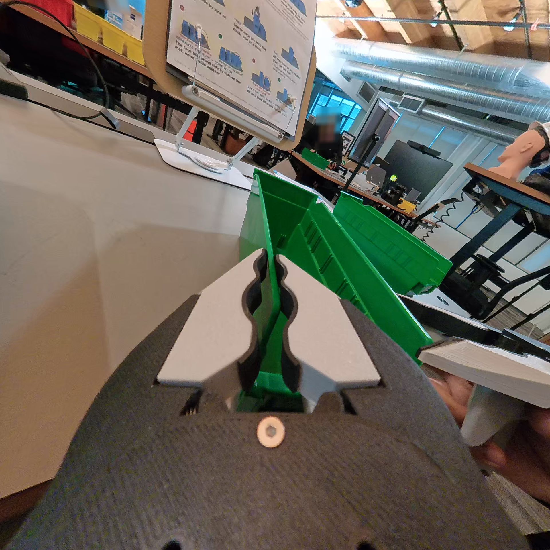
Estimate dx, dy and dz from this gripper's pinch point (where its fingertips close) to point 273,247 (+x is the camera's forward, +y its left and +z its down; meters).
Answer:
(0.216, 0.003, -0.030)

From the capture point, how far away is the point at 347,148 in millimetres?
3731

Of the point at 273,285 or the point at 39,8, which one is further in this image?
the point at 39,8

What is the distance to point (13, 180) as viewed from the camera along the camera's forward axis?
0.778 ft

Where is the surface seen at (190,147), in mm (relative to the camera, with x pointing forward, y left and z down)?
(647, 236, -356)

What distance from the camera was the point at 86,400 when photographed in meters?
0.131

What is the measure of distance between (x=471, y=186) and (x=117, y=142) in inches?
82.57

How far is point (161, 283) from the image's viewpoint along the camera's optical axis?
0.222 m

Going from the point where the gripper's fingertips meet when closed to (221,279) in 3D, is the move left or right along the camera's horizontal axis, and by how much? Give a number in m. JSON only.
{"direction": "left", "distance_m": 0.025}

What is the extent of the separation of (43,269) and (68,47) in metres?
1.905

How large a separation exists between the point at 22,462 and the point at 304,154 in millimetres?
3092

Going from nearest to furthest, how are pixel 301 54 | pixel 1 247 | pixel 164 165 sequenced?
pixel 1 247 → pixel 164 165 → pixel 301 54

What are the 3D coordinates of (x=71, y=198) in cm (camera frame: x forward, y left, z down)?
(25.7, 22.7, -8.6)

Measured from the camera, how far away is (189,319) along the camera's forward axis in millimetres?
84

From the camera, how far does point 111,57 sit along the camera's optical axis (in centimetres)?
121.5

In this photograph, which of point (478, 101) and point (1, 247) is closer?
point (1, 247)

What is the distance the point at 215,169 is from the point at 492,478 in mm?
1923

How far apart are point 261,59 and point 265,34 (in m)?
0.043

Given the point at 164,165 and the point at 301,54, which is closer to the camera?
the point at 164,165

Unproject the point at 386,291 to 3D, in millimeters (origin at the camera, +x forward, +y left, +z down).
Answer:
(178, -86, 13)

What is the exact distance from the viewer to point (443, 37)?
14.752 feet

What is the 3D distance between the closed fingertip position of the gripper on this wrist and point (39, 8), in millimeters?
932

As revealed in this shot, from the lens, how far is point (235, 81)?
430mm

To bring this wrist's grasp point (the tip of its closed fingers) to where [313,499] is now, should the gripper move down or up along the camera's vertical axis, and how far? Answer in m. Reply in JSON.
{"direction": "down", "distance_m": 0.055}

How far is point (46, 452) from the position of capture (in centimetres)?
11.0

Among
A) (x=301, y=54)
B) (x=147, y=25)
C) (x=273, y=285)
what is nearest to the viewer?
(x=273, y=285)

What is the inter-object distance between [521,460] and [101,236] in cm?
39.1
